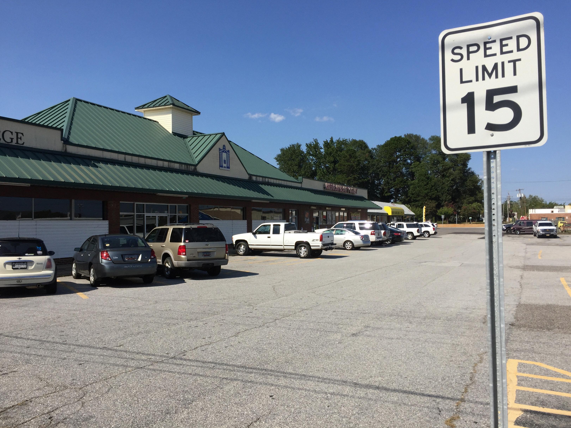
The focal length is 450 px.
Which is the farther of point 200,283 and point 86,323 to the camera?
point 200,283

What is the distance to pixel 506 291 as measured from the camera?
11.7 metres

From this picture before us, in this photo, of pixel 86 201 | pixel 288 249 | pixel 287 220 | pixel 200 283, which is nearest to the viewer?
pixel 200 283

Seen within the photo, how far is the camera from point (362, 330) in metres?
7.49

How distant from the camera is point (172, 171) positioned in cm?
2605

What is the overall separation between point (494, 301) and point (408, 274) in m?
13.7

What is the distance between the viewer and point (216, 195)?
2654cm

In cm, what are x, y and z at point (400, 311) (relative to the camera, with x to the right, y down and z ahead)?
(232, 197, 907)

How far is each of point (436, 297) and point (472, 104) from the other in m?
8.86

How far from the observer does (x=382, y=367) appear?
5.52m

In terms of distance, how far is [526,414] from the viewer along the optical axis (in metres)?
4.15

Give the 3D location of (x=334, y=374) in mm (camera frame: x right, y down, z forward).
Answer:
(582, 1893, 5285)

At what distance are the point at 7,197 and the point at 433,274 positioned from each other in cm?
1646

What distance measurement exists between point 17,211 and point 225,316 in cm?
1344

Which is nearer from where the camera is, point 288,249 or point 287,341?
point 287,341

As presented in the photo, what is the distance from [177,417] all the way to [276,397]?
1014 mm

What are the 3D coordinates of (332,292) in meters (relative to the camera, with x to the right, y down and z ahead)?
(1.21, 2.04, 11.66)

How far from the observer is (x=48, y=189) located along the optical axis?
18.6 m

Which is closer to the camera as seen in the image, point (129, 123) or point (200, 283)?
point (200, 283)

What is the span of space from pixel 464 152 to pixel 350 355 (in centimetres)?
412

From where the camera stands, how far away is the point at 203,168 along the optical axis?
28.4 metres

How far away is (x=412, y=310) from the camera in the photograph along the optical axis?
915 cm

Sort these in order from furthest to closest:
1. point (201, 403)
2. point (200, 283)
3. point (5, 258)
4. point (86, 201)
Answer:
point (86, 201) → point (200, 283) → point (5, 258) → point (201, 403)
